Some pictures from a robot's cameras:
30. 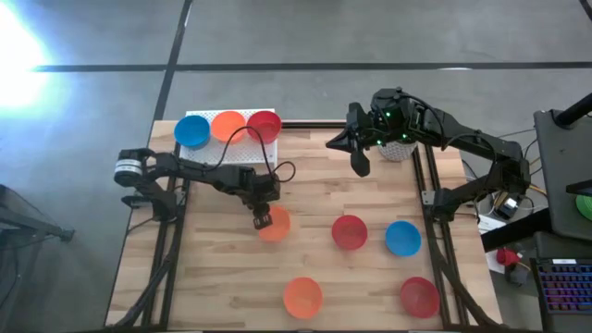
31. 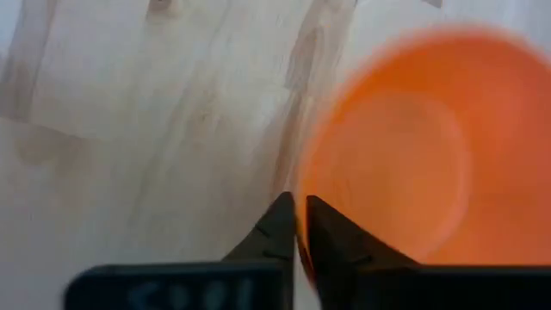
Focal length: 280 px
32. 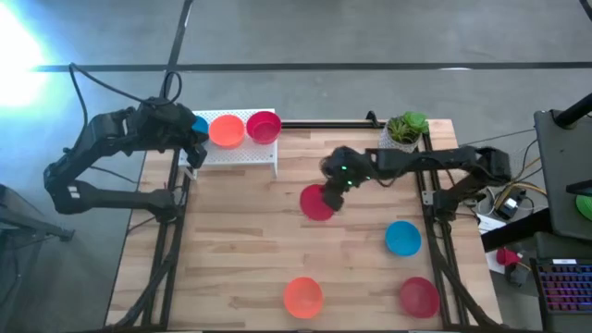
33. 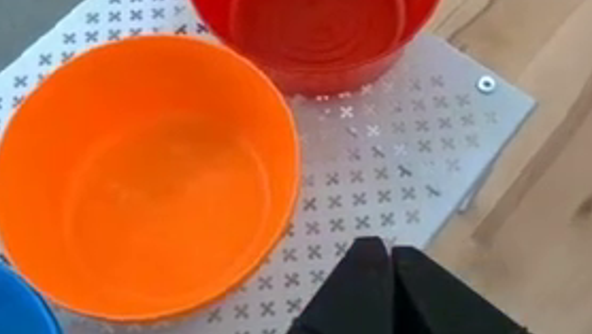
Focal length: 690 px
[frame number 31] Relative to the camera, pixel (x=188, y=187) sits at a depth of 13 cm.
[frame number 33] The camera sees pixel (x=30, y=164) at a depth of 29 cm.
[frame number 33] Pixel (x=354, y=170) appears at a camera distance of 32 cm.
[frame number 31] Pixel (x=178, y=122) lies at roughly 12 cm from the camera.
